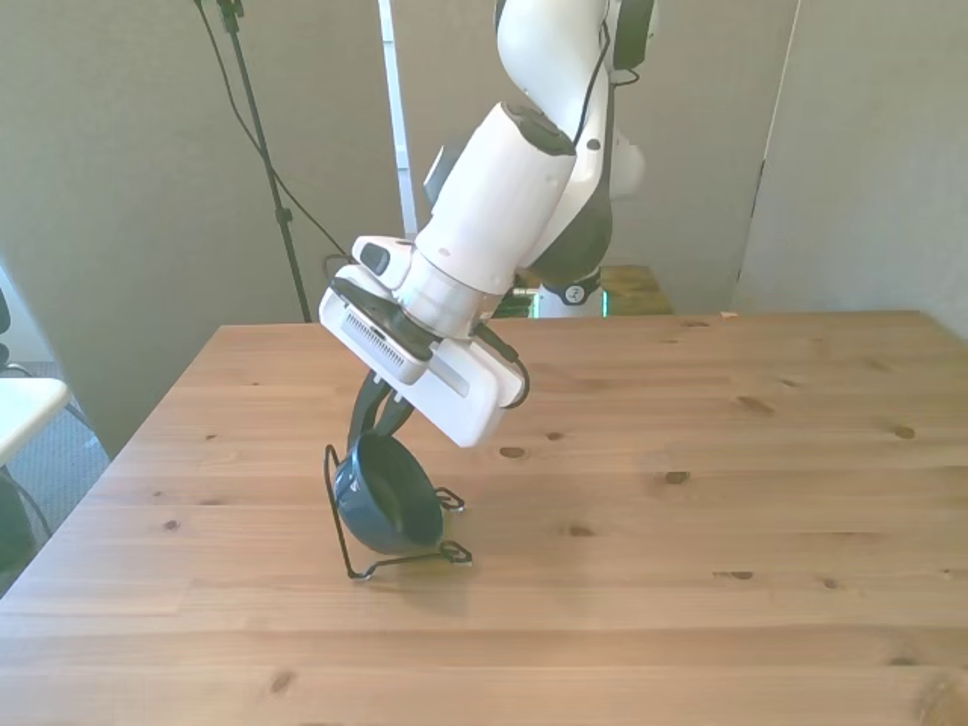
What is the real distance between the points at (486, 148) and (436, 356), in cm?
17.1
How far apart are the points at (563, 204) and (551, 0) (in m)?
0.234
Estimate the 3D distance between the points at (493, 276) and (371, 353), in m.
0.140
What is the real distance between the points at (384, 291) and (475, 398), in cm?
12.0
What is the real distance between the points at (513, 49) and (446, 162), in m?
0.225
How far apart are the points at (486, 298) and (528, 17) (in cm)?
32.7
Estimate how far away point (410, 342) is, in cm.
51.2
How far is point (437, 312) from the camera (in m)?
0.468
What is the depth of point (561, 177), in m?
0.438
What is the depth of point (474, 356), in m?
0.484
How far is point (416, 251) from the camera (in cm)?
47.0
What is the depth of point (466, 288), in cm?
45.9
